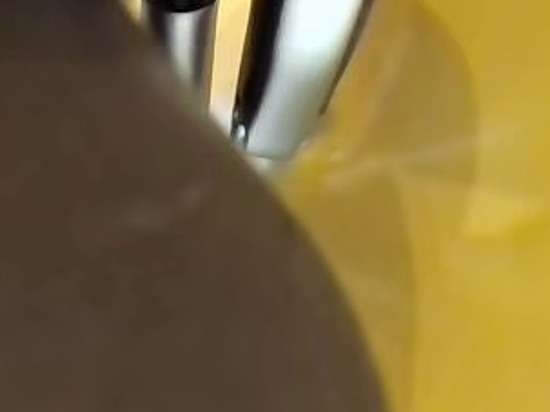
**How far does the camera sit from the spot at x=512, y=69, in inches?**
6.1 inches

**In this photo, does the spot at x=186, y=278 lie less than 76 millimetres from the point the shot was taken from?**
yes

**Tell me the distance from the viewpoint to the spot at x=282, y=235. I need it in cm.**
7.3 centimetres

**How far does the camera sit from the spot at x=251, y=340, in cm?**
6.4 centimetres

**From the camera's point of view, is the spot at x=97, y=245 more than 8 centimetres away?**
no

